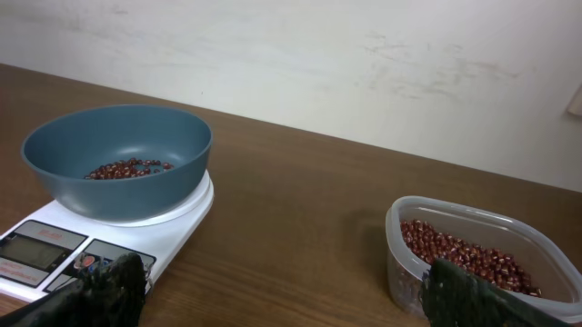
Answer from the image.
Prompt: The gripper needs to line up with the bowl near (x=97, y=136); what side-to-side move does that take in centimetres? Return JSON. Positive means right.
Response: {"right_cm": -22.8}

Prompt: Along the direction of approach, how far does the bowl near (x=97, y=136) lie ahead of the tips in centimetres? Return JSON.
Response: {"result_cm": 25.5}

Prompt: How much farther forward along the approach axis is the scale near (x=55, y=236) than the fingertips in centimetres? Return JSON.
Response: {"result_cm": 15.0}

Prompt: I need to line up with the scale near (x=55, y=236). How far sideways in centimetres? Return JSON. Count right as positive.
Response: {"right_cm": -22.2}

